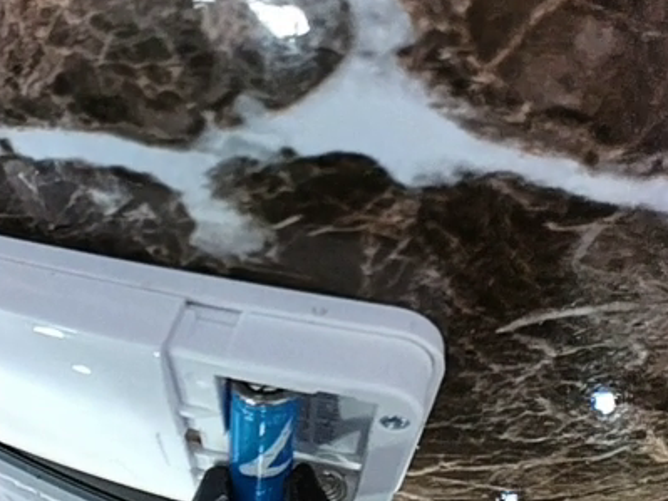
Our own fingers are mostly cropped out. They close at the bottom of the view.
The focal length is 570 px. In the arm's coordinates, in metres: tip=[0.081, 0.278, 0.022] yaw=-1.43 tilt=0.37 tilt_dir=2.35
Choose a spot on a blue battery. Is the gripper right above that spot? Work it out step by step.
Blue battery: pixel (258, 461)
Going straight down, the gripper lands at: (259, 488)
Gap right in the image ≈ 0.002 m
Gap up in the image ≈ 0.020 m
Image right, in the arm's axes = (cos(yaw), sin(yaw)) = (cos(-1.43), sin(-1.43)) = (0.140, -0.990)
Image up, in the arm's axes = (-sin(yaw), cos(yaw)) = (0.990, 0.140)
Move = gap right * image right + gap up * image up = 0.002 * (0.140, -0.990) + 0.020 * (0.990, 0.140) = (0.020, 0.001) m
New position = tip + move = (0.081, 0.278) + (0.020, 0.001) = (0.101, 0.279) m
Distance to move = sqrt(0.020^2 + 0.001^2) = 0.02002 m
Lined up (within 0.02 m)? 0.02002 >= 0.02, so no
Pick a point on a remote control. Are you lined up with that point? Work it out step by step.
Remote control: pixel (72, 347)
Going straight down, the gripper lands at: (259, 488)
Gap right in the image ≈ -0.025 m
Gap up in the image ≈ 0.035 m
Image right, in the arm's axes = (cos(yaw), sin(yaw)) = (cos(-1.43), sin(-1.43)) = (0.140, -0.990)
Image up, in the arm's axes = (-sin(yaw), cos(yaw)) = (0.990, 0.140)
Move = gap right * image right + gap up * image up = -0.025 * (0.140, -0.990) + 0.035 * (0.990, 0.140) = (0.031, 0.030) m
New position = tip + move = (0.081, 0.278) + (0.031, 0.030) = (0.112, 0.308) m
Distance to move = sqrt(0.031^2 + 0.030^2) = 0.043 m
Lined up (within 0.02 m)? 0.043 >= 0.02, so no
